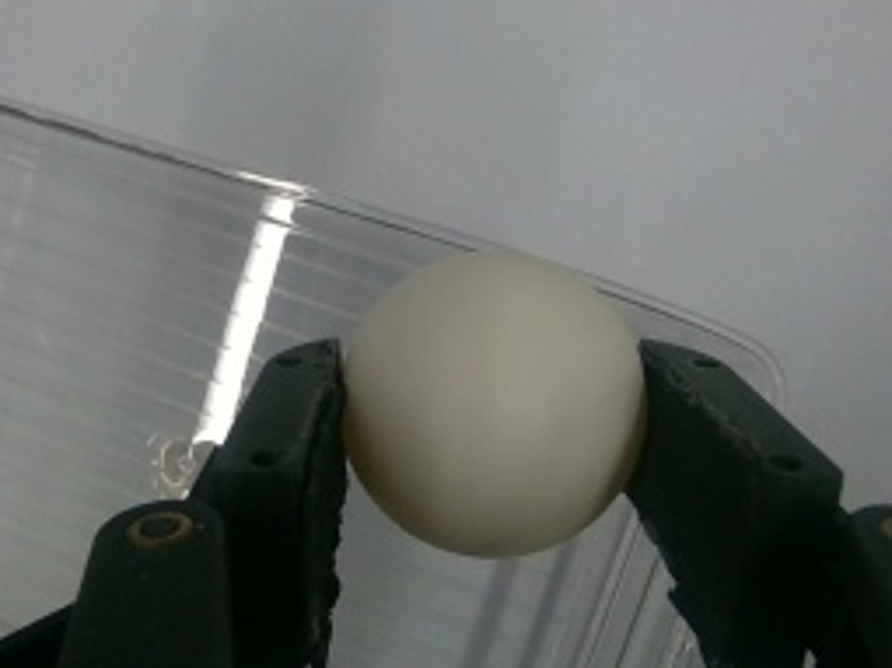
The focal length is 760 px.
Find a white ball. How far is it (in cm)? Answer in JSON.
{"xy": [491, 361], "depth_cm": 8.0}
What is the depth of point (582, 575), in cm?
21.7
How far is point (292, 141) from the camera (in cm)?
22.4
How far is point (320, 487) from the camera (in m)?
0.075
